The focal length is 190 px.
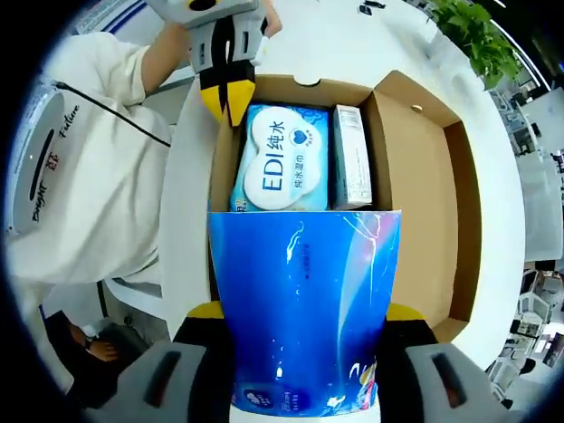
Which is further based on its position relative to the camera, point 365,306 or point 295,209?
point 295,209

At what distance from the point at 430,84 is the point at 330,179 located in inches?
17.69

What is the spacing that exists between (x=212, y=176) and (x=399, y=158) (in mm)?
176

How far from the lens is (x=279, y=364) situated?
6.7 centimetres

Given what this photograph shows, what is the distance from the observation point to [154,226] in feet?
0.910

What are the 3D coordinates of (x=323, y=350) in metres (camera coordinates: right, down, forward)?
(0.017, 0.060, 0.066)

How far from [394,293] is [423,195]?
0.108 m

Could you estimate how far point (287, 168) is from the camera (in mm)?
178

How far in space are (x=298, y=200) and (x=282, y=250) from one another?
0.105m

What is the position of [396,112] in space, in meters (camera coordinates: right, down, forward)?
(0.127, -0.116, 0.169)

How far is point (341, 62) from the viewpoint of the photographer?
28.1 cm

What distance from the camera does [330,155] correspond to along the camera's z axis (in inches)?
8.48

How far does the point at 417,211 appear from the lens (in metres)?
0.158

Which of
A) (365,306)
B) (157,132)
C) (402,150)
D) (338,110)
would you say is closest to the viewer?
(365,306)

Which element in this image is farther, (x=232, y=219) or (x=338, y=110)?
(x=338, y=110)

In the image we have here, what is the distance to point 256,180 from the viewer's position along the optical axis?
17.5 centimetres

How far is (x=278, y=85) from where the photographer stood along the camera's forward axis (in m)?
0.175

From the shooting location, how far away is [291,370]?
65mm

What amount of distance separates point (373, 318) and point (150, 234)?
13.39 inches

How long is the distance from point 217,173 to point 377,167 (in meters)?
0.153

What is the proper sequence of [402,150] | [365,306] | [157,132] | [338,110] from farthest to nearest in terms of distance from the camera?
[157,132], [338,110], [402,150], [365,306]

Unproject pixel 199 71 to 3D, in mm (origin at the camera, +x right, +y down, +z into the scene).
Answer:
(-86, -140, 139)

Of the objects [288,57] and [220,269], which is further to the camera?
[288,57]
